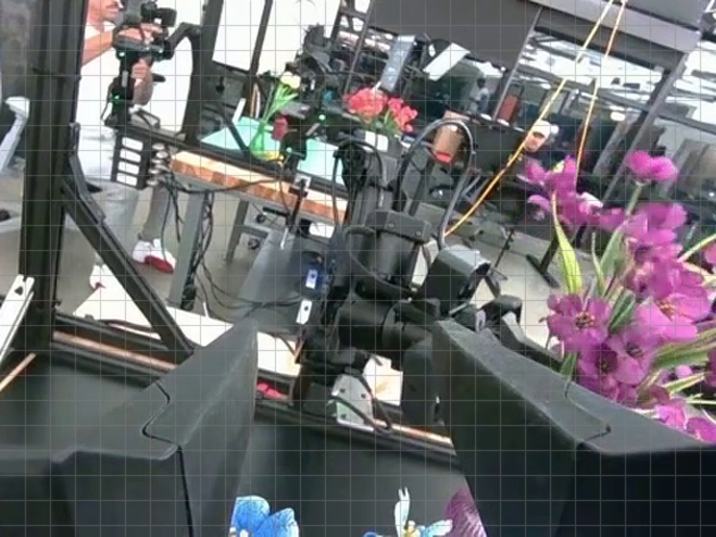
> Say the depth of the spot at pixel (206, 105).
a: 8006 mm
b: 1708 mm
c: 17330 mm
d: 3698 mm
b
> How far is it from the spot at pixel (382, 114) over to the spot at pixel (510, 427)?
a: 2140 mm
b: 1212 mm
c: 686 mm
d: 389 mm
a
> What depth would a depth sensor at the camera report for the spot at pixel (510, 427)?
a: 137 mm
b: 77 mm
b
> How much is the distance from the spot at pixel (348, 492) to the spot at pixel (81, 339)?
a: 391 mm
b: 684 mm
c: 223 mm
a
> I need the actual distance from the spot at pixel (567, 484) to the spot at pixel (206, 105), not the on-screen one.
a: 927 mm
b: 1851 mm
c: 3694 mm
b
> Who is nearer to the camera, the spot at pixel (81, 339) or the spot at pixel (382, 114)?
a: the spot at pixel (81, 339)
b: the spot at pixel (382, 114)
a
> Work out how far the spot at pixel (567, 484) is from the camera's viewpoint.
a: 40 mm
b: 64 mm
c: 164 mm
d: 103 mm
b
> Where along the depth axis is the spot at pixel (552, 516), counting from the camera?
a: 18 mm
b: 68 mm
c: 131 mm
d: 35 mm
b
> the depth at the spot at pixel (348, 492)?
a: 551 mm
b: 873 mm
a
